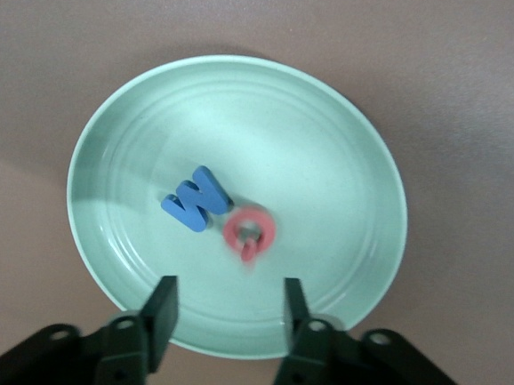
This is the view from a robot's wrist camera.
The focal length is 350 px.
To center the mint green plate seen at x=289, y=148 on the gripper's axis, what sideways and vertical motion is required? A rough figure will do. 3 centimetres right, 7 centimetres up
